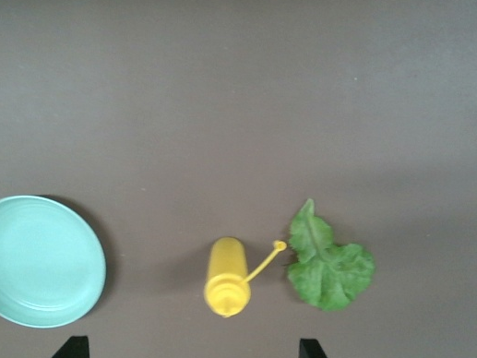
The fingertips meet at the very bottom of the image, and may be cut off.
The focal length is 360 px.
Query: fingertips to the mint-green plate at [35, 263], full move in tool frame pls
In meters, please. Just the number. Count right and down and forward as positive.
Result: -0.256, 0.050, 0.353
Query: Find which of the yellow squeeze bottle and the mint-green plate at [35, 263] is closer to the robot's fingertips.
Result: yellow squeeze bottle
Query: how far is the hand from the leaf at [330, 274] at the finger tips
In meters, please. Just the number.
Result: 0.390
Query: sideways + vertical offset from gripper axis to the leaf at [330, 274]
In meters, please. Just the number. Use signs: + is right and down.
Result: 0.173, 0.064
